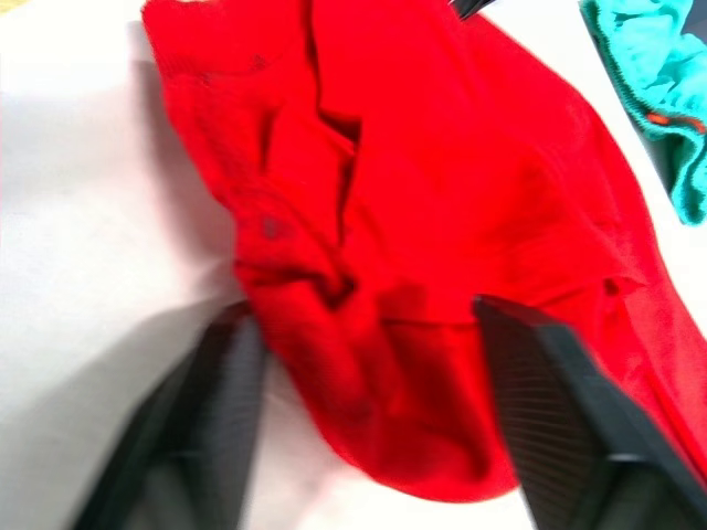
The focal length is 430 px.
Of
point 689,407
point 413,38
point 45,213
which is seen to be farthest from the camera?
point 689,407

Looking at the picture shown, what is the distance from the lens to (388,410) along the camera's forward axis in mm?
95

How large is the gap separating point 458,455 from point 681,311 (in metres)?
0.19

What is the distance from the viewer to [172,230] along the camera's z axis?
9.4 cm

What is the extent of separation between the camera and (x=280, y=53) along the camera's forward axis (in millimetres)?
110

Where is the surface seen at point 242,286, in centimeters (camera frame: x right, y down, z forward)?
(-2.2, 0.5, 8.5)

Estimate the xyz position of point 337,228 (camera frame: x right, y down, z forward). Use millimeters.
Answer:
(-4, -8, 104)

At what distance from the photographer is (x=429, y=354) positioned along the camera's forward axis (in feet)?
0.34

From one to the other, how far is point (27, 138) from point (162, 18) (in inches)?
1.61

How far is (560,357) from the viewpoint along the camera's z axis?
0.219ft

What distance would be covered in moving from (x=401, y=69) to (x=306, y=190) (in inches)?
2.34

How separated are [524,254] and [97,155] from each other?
12.2cm

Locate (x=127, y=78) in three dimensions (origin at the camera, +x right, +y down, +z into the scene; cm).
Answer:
(-5.1, -4.1, 9.6)

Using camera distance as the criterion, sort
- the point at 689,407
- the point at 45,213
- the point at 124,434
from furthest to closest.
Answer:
the point at 689,407
the point at 45,213
the point at 124,434

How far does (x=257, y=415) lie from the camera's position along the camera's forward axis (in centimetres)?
7.8

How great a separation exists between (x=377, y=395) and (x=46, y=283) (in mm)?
69

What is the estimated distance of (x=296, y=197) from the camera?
98 millimetres

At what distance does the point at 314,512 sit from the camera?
3.56 inches

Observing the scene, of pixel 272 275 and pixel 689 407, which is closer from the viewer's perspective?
pixel 272 275

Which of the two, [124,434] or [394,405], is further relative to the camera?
[394,405]

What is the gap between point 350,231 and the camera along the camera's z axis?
0.10 meters

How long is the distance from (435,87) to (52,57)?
0.10 metres

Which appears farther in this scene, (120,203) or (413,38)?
(413,38)
